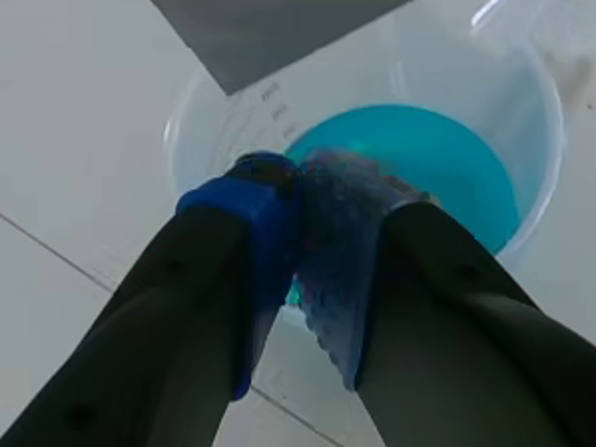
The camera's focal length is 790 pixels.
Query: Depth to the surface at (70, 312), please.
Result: ~29.3 centimetres
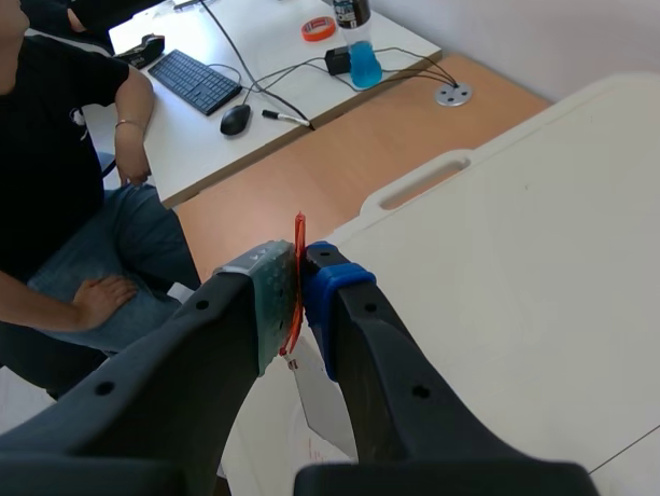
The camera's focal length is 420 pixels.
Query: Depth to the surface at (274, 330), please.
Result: ~11.7 centimetres
